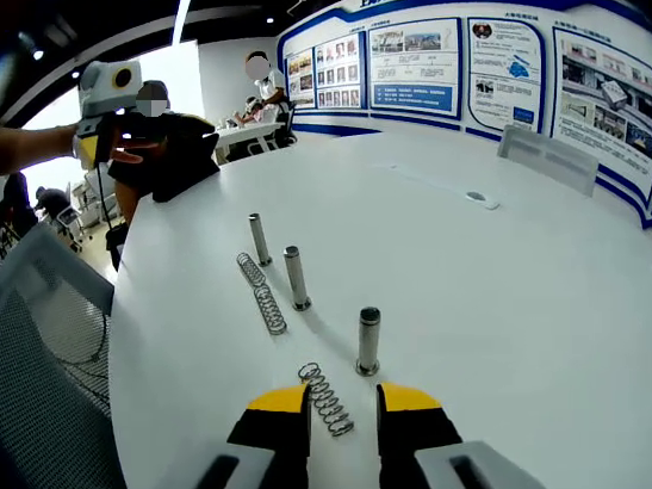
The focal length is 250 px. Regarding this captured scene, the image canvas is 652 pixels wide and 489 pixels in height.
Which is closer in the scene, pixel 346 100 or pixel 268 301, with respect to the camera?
pixel 268 301

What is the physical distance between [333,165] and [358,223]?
0.316 metres

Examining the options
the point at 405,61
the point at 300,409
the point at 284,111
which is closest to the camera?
the point at 300,409

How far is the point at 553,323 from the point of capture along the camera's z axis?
6.17 inches

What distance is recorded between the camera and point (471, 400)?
0.123 metres

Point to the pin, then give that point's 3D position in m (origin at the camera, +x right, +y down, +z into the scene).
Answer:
(368,340), at (0.024, 0.054, 0.134)

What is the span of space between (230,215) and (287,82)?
4.590m

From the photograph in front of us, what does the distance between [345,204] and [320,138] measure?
375.4 cm

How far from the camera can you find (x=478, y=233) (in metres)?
0.299

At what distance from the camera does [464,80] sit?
1.601 metres

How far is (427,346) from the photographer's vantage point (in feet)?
0.548

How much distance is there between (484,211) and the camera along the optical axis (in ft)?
1.161

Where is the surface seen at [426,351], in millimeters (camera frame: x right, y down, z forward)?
(73, 78, 163)

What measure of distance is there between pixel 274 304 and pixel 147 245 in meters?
0.303

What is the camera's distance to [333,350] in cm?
17.4

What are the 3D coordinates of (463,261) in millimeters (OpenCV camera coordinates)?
(152, 17, 250)

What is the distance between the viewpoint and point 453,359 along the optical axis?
0.153m

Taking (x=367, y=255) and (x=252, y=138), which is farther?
(x=252, y=138)
